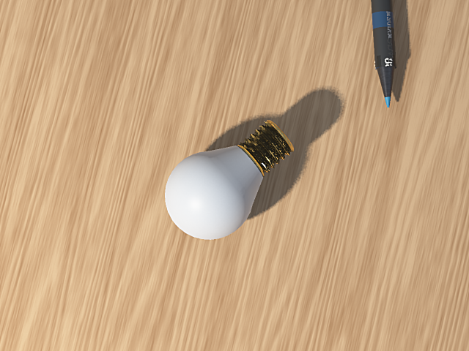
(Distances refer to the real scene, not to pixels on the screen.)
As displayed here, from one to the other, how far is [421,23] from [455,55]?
30 mm

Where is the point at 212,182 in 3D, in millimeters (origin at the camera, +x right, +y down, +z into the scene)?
(-13, 4, 1219)

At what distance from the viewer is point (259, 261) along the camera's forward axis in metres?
1.266

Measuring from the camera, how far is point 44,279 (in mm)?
1259

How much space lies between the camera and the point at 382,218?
127.4 centimetres

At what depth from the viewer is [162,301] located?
1.260 meters

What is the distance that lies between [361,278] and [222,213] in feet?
0.347

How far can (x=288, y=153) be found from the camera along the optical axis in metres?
1.248

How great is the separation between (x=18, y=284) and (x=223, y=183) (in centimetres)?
14.6

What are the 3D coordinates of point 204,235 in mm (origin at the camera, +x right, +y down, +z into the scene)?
(-18, 36, 1232)

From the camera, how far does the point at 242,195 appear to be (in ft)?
4.024

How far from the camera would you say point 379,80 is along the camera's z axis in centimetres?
128.0

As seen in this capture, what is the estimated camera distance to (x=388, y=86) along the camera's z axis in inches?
50.27

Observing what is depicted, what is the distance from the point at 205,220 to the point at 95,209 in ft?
0.271

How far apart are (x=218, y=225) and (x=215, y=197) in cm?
1.9

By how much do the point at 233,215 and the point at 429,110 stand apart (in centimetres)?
15.2

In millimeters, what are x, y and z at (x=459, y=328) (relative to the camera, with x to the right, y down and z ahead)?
(139, 95, 1264)

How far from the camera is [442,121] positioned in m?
1.285
